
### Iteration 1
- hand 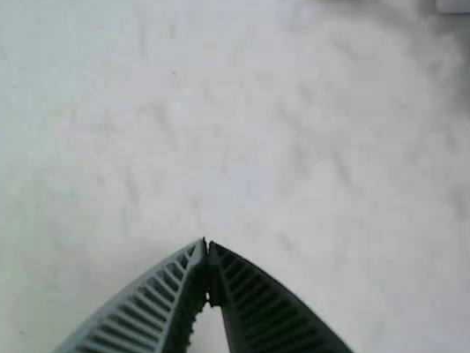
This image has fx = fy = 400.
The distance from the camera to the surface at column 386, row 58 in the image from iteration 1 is 6.6 in.

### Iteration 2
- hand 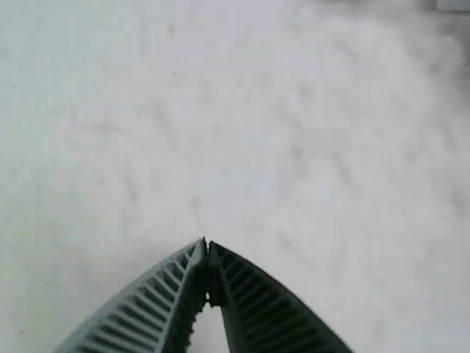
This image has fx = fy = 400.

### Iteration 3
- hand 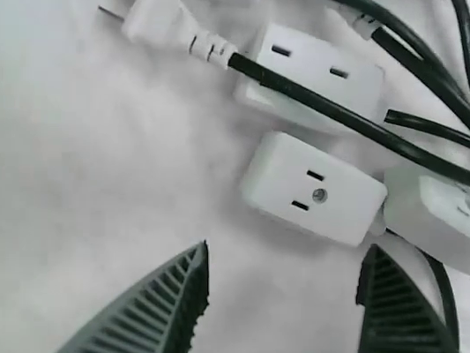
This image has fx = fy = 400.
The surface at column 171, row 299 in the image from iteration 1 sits 4.0 in from the camera.
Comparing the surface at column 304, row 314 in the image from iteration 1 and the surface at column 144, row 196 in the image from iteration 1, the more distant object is the surface at column 144, row 196 in the image from iteration 1.

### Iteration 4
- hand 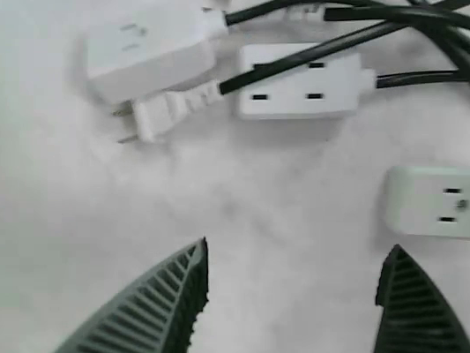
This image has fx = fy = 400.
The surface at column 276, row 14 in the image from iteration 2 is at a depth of 7.4 in.
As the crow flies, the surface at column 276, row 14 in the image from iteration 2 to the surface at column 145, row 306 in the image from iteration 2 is 5.8 in.

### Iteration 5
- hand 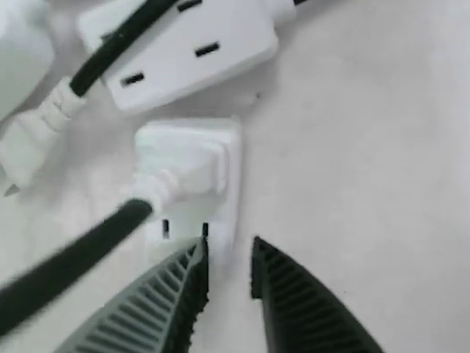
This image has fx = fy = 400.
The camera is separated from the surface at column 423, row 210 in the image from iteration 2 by 5.7 in.
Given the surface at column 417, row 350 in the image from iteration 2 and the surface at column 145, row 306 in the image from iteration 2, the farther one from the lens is the surface at column 417, row 350 in the image from iteration 2.

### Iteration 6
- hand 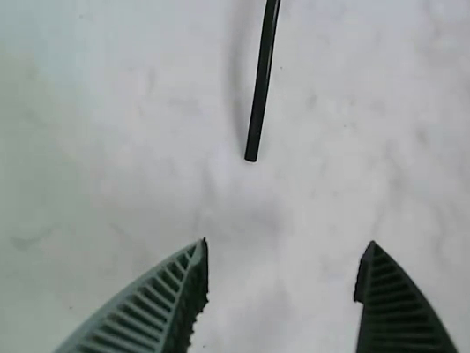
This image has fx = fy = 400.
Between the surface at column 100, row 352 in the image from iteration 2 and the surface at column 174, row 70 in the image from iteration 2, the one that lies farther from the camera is the surface at column 174, row 70 in the image from iteration 2.
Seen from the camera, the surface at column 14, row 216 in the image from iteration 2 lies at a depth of 7.2 in.
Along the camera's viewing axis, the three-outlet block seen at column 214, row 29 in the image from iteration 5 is 4.2 in out.
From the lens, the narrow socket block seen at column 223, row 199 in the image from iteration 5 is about 4.9 in away.
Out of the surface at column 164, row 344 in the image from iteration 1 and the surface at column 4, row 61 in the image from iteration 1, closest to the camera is the surface at column 164, row 344 in the image from iteration 1.
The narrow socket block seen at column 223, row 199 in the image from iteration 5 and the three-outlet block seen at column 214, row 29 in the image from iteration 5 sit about 1.9 in from each other.
